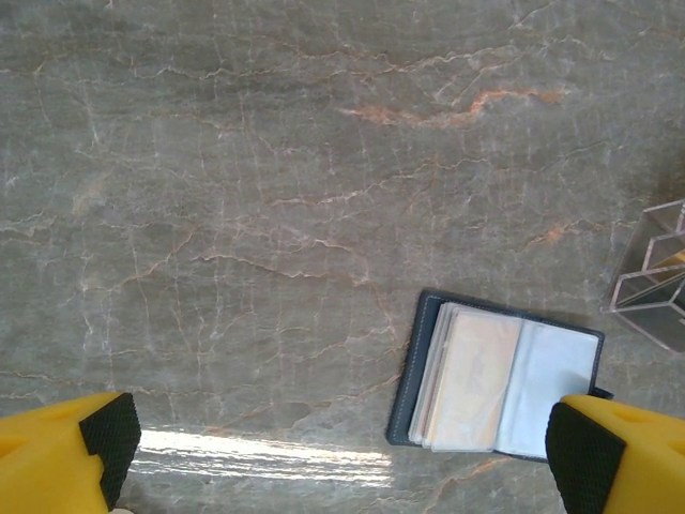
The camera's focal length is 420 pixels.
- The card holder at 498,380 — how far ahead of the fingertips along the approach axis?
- About 15.7 centimeters.
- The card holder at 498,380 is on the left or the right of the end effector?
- Right.
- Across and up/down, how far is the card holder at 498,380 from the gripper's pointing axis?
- Right: 10.8 centimeters, down: 13.1 centimeters.
